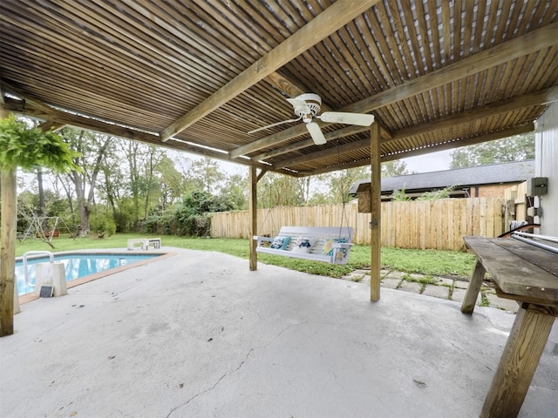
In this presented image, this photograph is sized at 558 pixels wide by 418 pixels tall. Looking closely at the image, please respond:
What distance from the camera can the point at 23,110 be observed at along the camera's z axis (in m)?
2.34

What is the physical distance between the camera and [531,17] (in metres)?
1.49

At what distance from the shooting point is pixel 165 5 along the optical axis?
4.64ft

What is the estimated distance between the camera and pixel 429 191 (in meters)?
11.3

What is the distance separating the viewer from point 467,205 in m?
5.60

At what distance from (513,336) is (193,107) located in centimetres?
342

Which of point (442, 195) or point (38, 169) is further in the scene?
point (442, 195)

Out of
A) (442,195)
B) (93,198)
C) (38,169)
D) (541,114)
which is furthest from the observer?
(93,198)

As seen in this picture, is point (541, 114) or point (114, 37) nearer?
point (114, 37)

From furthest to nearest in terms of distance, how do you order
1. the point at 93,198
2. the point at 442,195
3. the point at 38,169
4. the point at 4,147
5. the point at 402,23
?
1. the point at 93,198
2. the point at 442,195
3. the point at 38,169
4. the point at 4,147
5. the point at 402,23

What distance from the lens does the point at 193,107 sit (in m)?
2.70

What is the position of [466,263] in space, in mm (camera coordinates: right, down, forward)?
(3914, 1135, 4480)

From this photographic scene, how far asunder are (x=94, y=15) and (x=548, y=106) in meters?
4.65

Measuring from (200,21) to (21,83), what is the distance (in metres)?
2.14

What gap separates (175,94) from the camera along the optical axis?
7.95 ft

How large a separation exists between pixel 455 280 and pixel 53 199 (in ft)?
67.4

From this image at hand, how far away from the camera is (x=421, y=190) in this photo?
11.5m

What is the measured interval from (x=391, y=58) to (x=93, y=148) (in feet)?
57.4

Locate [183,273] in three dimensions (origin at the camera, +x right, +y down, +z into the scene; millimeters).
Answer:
(-1899, 1292, 4277)

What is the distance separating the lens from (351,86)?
2314 millimetres

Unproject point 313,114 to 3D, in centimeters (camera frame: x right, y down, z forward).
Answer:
(38, -105, 239)

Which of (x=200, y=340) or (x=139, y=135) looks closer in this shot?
(x=200, y=340)

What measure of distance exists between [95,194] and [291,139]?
1692 cm
